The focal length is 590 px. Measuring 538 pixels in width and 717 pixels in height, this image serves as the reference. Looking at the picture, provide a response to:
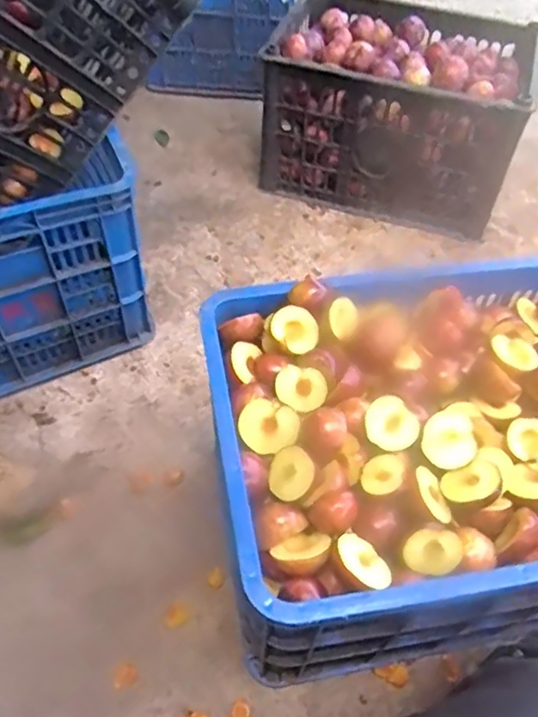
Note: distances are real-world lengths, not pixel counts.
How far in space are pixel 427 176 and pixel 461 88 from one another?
0.529 ft

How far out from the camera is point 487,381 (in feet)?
2.035

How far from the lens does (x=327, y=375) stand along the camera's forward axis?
2.024 ft

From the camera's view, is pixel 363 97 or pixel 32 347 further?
pixel 363 97

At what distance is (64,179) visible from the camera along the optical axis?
87.8 centimetres

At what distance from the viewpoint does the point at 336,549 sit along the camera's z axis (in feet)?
1.627

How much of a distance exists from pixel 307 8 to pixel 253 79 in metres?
0.251

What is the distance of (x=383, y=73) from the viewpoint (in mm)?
1087

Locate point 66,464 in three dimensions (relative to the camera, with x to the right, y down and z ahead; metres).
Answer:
(-0.292, 0.154, 0.859)

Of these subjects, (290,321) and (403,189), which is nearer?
(290,321)

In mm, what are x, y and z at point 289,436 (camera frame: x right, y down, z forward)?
(20, 77, 575)

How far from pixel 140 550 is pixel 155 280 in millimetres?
541

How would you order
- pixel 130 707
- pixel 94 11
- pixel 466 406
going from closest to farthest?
pixel 466 406 → pixel 130 707 → pixel 94 11

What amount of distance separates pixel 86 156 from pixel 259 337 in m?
0.414

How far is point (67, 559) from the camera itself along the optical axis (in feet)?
2.525

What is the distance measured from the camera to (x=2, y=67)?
73.3 cm

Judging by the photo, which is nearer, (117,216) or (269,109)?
(117,216)

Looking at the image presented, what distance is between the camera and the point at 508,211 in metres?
1.279

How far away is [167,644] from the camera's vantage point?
2.414ft

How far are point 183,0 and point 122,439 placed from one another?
611 mm

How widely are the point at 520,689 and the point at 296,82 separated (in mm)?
1030

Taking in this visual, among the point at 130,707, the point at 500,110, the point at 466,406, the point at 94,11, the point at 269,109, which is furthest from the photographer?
the point at 269,109

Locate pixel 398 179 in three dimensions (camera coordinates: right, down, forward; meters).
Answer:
(0.256, -0.354, 1.188)
